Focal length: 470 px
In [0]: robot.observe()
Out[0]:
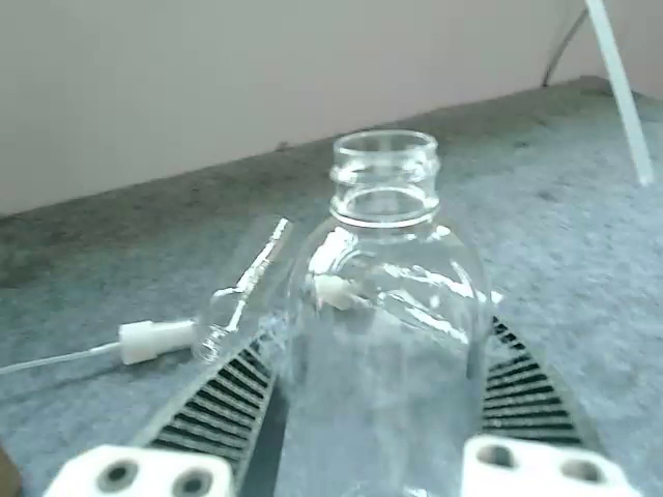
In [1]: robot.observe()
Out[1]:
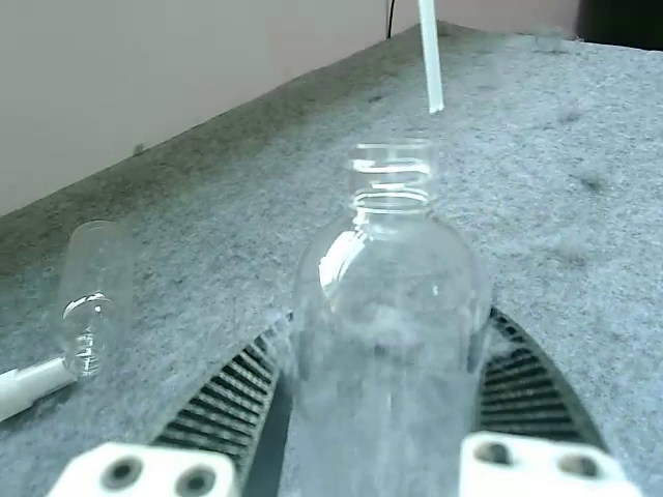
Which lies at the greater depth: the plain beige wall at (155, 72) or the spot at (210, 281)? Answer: plain beige wall at (155, 72)
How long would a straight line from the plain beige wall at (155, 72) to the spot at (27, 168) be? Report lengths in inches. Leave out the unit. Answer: 6
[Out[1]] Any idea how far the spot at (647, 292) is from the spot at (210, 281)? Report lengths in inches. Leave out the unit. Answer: 10
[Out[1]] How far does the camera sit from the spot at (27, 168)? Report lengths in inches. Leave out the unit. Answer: 16
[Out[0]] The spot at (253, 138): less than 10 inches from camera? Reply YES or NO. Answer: NO
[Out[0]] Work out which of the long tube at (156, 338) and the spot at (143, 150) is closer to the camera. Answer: long tube at (156, 338)
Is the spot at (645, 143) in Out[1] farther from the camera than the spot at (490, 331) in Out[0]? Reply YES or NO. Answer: YES
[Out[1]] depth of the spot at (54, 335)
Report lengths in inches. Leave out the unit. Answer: 11
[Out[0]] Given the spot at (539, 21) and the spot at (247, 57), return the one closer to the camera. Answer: spot at (247, 57)
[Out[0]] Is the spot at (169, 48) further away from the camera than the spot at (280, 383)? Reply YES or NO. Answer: YES
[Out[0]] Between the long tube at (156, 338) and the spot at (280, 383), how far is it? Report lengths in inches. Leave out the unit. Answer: 7
